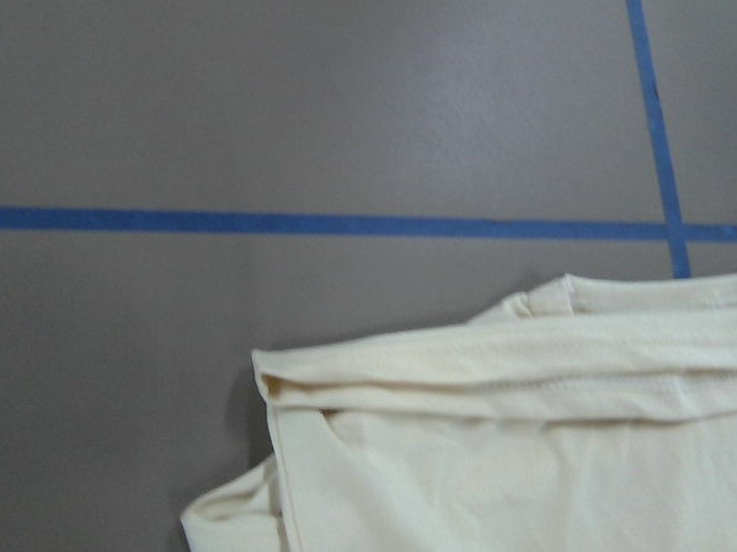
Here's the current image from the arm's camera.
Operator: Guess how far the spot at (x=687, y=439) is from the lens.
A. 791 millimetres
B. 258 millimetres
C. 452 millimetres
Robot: B. 258 millimetres
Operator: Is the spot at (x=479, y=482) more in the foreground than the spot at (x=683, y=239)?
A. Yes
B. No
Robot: A. Yes
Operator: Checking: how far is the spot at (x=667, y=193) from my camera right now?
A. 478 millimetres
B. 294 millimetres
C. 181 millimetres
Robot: B. 294 millimetres
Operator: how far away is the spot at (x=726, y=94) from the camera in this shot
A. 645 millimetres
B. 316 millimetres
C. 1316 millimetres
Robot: B. 316 millimetres
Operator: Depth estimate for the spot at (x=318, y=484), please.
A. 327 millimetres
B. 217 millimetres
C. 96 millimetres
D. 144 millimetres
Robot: B. 217 millimetres
